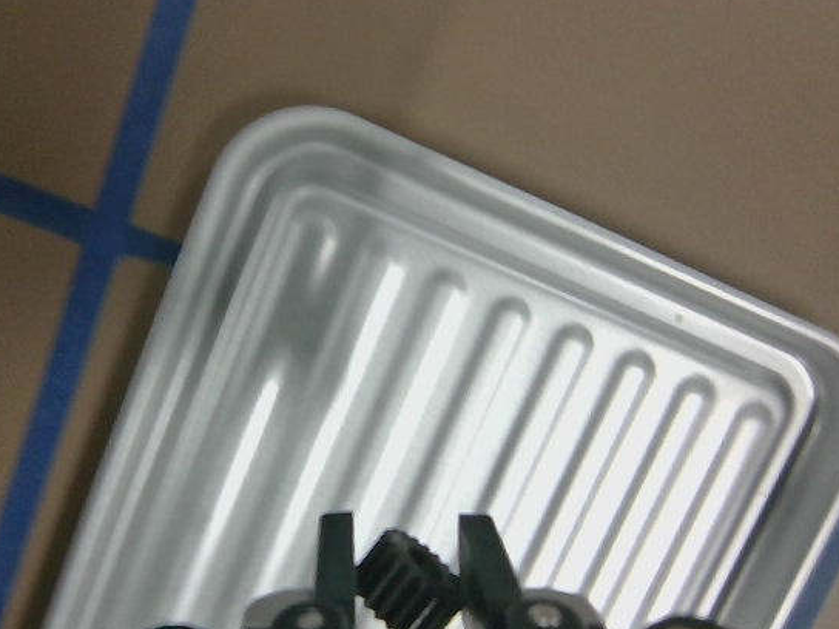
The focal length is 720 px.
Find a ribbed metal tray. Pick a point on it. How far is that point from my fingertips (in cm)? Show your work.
Where the fingertips would meet: pixel (406, 558), depth ≈ 16.0 cm
Ribbed metal tray: pixel (397, 339), depth ≈ 20.6 cm
Forward = object depth − fingertip depth = 20.6 − 16.0 = 4.6 cm
Right of the fingertips ≈ 0.1 cm
Down from the fingertips ≈ -4.6 cm
Distance = √(forward² + right² + down²) = √(4.6² + 0.1² + (-4.6)²) = 6.5 cm
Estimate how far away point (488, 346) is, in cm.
20.7
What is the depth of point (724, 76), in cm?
20.1
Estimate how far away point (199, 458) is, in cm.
20.7
